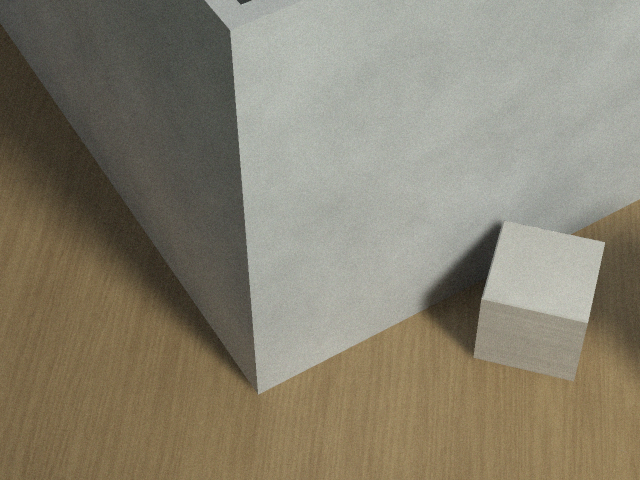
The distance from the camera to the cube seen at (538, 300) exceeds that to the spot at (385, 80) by 8.1 centimetres.
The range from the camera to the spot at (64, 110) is 74.1 centimetres.
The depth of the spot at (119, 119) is 64.5 centimetres.
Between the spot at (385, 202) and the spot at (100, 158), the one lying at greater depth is the spot at (100, 158).
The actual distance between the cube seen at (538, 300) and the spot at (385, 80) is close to 13.8 centimetres.
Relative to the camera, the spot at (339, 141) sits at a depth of 53.7 centimetres.
